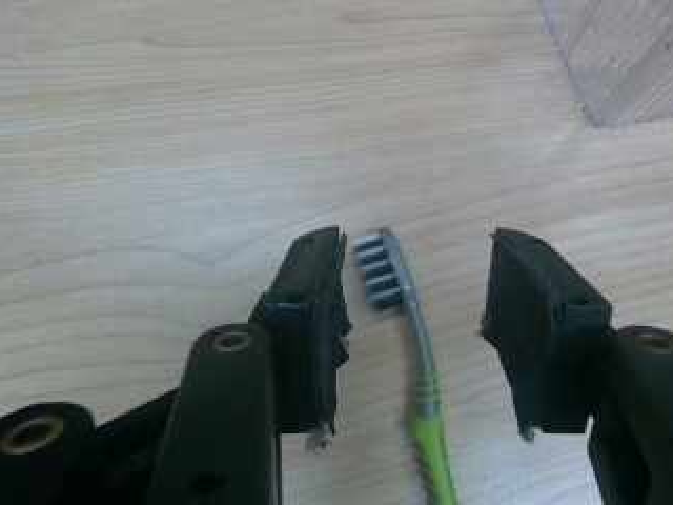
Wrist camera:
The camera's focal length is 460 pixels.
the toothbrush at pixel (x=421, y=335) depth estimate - 6 inches
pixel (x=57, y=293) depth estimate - 7 inches
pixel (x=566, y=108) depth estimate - 8 inches
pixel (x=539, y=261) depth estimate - 3 inches
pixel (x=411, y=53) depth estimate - 8 inches
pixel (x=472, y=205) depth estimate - 7 inches
